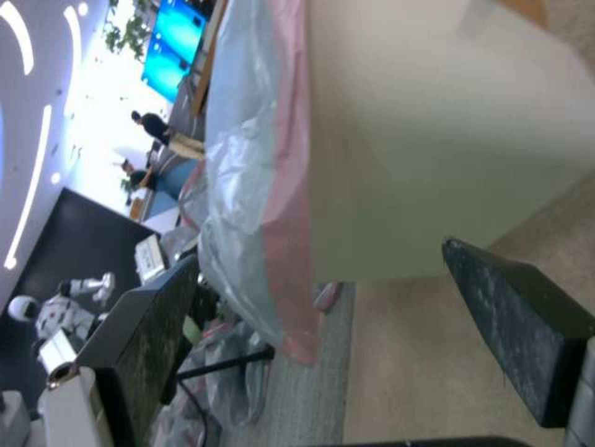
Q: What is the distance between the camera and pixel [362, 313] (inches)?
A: 26 inches
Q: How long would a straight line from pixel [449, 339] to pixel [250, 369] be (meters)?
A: 0.64 meters
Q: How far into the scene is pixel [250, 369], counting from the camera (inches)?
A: 37 inches
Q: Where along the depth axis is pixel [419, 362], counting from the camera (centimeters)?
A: 49 centimeters
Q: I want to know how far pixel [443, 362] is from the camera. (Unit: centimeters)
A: 46 centimeters
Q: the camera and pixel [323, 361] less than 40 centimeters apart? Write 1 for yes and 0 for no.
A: 0
